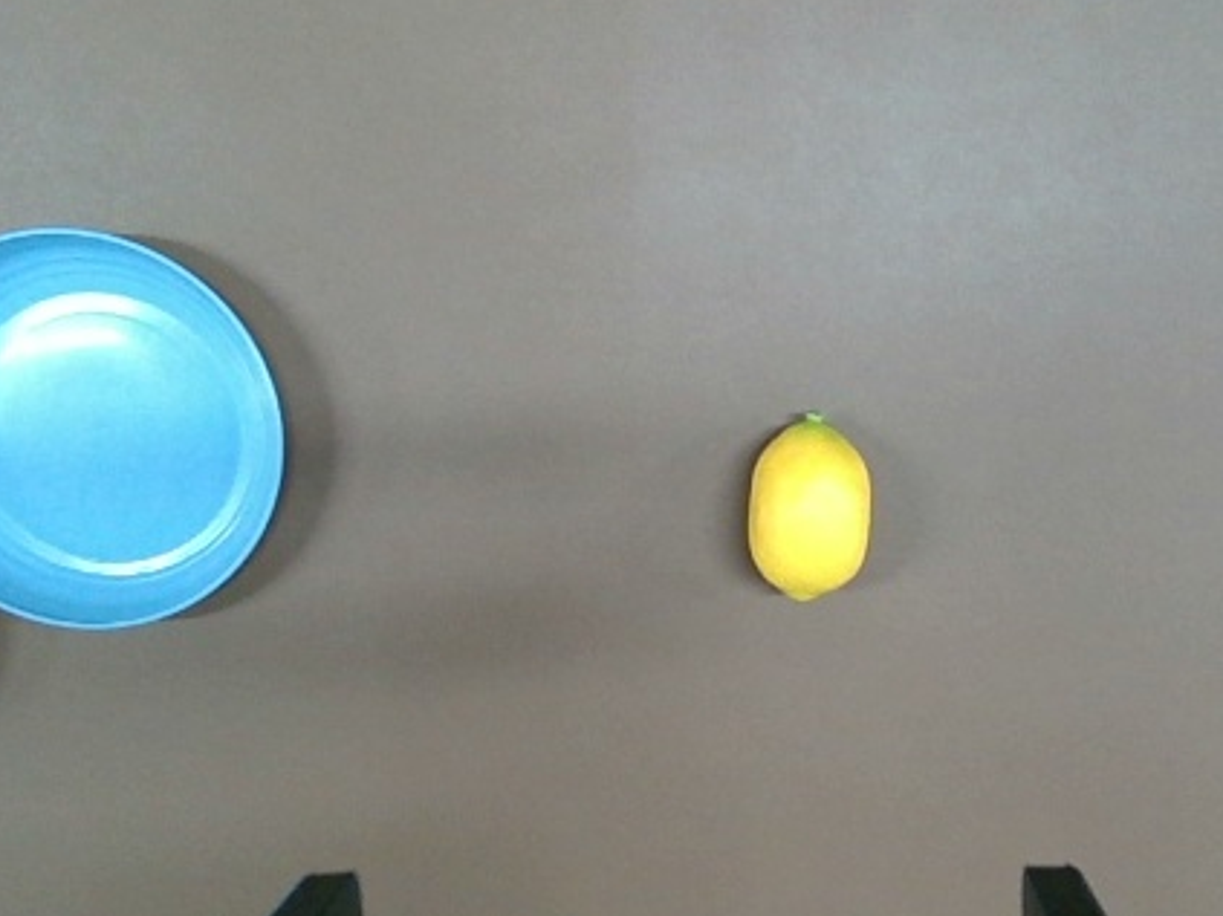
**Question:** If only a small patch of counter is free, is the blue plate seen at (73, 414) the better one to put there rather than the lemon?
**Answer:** No.

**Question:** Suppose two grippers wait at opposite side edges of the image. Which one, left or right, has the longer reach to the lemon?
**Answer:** Left.

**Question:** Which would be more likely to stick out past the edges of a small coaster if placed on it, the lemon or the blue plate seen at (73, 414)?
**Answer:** The blue plate.

